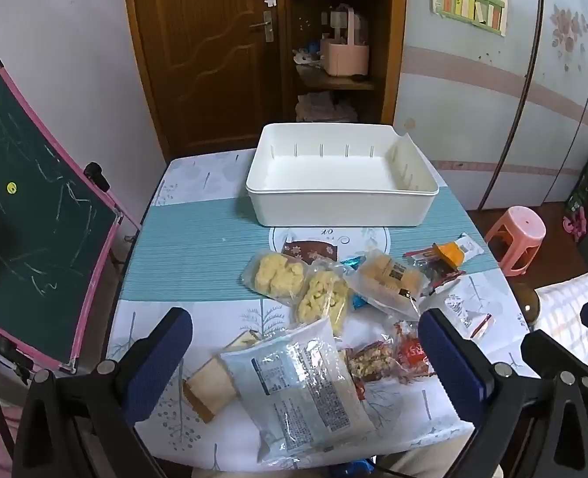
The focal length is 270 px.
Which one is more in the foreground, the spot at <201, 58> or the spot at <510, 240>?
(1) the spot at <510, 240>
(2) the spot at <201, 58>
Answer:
(1) the spot at <510, 240>
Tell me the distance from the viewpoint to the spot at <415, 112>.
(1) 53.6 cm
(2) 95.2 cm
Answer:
(2) 95.2 cm
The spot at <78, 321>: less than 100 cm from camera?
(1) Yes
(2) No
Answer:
(1) Yes
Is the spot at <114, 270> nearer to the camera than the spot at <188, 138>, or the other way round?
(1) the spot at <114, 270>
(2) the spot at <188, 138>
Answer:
(1) the spot at <114, 270>
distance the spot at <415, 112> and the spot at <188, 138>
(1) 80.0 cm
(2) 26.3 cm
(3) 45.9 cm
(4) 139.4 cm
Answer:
(4) 139.4 cm
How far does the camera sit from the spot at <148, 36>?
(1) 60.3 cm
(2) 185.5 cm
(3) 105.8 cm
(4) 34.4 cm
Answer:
(3) 105.8 cm
